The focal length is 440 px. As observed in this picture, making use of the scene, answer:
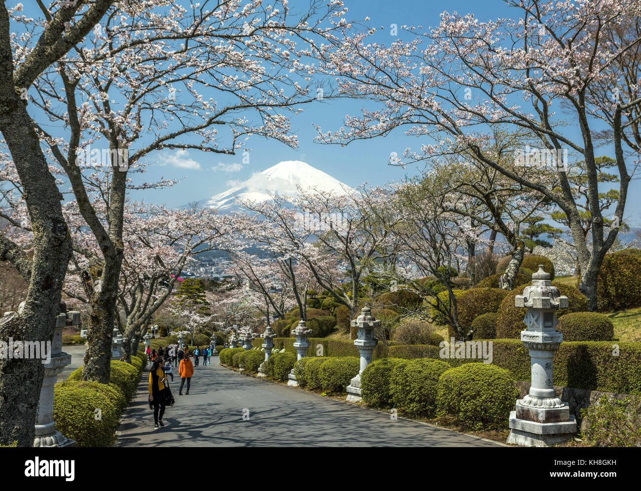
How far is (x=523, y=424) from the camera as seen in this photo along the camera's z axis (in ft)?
26.5

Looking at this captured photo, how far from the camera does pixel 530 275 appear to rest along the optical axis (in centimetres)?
2180

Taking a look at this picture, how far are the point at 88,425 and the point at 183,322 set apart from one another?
52.4m

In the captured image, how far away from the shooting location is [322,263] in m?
31.5

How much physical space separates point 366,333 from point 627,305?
924 centimetres

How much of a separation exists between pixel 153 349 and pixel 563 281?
37.3 metres

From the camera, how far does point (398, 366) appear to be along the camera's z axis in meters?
12.4

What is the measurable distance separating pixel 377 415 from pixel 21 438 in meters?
8.90

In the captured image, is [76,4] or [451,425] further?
[451,425]

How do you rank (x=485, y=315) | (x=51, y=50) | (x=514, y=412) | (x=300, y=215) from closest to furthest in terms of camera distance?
(x=51, y=50) < (x=514, y=412) < (x=485, y=315) < (x=300, y=215)

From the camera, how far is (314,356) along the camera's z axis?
23594 mm

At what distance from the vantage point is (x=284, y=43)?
335 inches

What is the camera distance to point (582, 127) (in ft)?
48.8

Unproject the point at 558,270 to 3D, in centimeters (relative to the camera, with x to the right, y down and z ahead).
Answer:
(2100, 219, 3906)

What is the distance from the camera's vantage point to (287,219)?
97.0ft

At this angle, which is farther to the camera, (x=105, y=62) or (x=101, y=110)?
(x=101, y=110)

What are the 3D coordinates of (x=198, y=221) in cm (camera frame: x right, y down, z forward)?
(-648, -128, 2364)

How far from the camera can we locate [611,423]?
23.2 feet

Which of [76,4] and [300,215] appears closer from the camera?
[76,4]

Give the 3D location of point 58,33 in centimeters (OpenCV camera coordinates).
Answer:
(-343, -278, 580)

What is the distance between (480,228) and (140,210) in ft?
70.4

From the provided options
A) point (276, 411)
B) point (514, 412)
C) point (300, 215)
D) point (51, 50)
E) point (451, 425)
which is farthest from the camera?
point (300, 215)

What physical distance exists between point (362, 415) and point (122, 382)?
764 centimetres
